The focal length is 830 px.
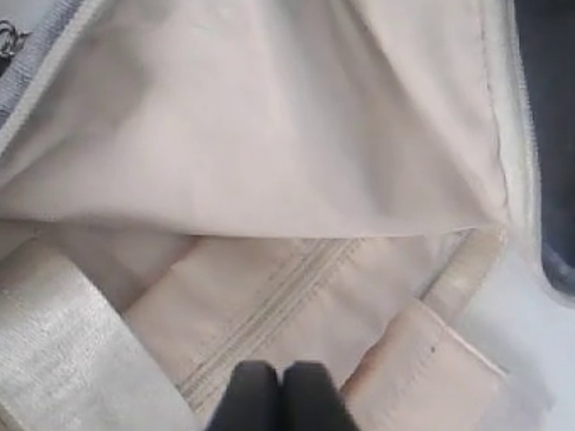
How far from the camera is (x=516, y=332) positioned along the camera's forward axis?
1.273ft

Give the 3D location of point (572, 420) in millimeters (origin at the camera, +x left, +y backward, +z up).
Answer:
(-126, -376, -91)

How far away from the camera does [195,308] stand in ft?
0.904

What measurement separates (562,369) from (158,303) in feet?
0.680

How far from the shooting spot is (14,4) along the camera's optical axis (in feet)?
1.042

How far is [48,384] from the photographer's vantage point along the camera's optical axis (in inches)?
8.71

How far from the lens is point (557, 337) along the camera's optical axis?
0.392m

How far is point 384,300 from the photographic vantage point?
321mm

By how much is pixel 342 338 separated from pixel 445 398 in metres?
0.083

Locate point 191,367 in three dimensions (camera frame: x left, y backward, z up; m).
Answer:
(0.031, -0.271, -0.049)

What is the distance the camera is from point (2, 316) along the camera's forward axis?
0.735 ft

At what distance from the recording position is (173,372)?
26.8 cm

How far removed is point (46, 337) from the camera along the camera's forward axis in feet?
0.737

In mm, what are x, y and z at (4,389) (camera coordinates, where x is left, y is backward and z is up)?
(74, -217, -45)

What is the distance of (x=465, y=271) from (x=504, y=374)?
0.049 m
